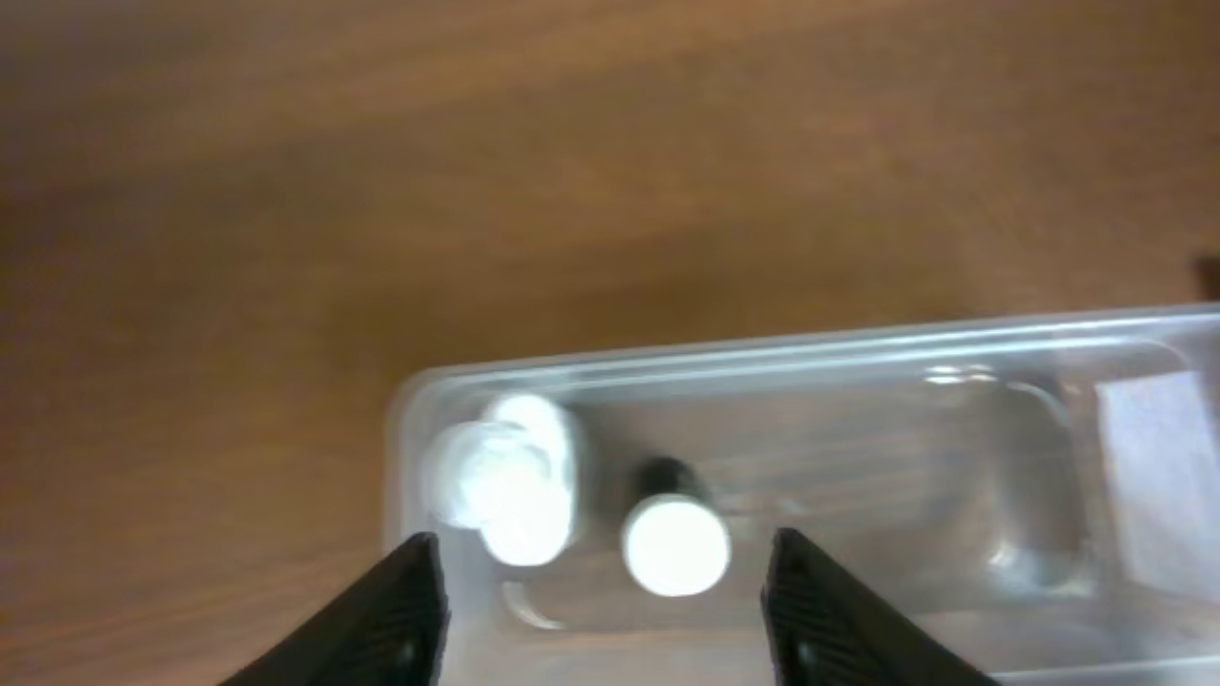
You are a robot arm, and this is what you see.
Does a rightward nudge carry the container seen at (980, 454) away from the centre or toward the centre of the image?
Away from the centre.

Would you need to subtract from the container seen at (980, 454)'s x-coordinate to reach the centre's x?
Yes.

